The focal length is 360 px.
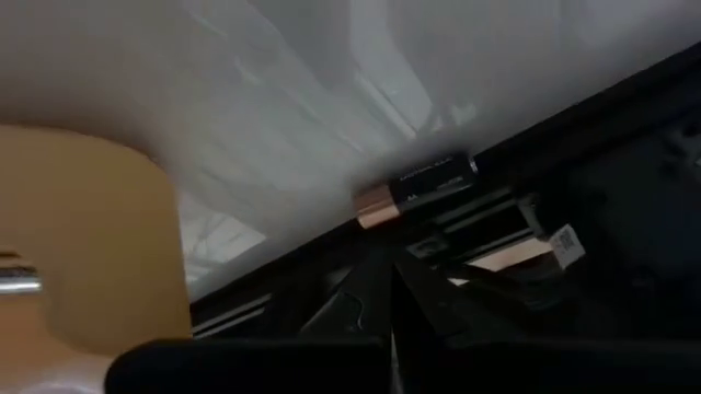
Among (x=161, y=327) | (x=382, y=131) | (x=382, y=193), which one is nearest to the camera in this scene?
(x=161, y=327)

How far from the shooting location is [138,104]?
0.291 feet

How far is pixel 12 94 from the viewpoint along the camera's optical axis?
0.080 m

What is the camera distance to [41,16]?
0.225 feet

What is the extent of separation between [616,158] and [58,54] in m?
0.151

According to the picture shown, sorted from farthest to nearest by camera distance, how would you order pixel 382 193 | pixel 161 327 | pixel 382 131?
pixel 382 193, pixel 382 131, pixel 161 327

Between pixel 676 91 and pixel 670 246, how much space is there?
0.165ft

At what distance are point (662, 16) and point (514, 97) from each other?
41 mm

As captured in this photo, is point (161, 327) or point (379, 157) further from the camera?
point (379, 157)

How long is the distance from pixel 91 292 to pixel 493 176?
127mm

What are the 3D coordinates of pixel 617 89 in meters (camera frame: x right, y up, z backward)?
(0.086, 0.036, -0.116)

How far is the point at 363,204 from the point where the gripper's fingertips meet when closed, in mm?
35

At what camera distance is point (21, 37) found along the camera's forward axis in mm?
71

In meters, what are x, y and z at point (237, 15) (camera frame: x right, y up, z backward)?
(-0.025, 0.039, -0.075)

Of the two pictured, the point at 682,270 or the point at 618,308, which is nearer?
the point at 682,270

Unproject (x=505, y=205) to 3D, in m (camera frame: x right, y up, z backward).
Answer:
(0.062, -0.003, -0.146)

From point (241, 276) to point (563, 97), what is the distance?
0.163 meters

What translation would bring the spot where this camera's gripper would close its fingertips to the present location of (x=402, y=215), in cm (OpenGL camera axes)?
(1.0, 1.1, -4.2)

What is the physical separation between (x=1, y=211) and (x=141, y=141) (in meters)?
0.036

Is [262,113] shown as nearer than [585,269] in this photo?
Yes

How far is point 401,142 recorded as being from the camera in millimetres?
120

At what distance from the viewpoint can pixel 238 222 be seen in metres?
0.143

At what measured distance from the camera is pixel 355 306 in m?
0.067

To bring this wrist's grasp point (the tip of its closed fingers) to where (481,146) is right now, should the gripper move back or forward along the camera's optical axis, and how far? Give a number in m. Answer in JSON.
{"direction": "forward", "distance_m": 0.021}

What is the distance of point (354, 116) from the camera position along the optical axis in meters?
0.106

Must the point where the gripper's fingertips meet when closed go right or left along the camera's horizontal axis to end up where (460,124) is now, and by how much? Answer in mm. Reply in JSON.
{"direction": "right", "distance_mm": 25}

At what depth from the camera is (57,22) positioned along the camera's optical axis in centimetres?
7.0
